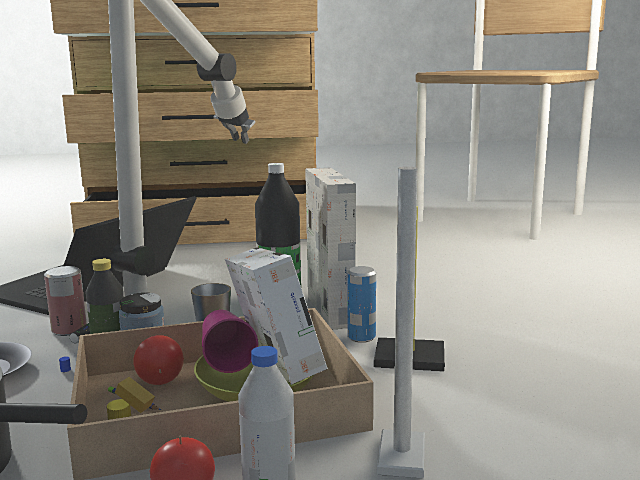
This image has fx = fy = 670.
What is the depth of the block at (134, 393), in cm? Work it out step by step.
True span ≈ 5.4 cm
Opposite edges: (120, 383), (149, 405)
Apparent span = √((149 − 120)² + (405 − 383)²) = 36 px
Distance = focal length × true span / apparent span = 670 × 5.4 / 36 = 100.5 cm
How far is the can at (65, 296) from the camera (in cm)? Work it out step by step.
True span ≈ 12.6 cm
Opposite edges: (61, 267), (70, 333)
Apparent span = √((70 − 61)² + (333 − 267)²) = 67 px
Distance = focal length × true span / apparent span = 670 × 12.6 / 67 = 126.0 cm
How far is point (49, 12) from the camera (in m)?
3.635
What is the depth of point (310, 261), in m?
1.426
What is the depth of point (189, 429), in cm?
87.1
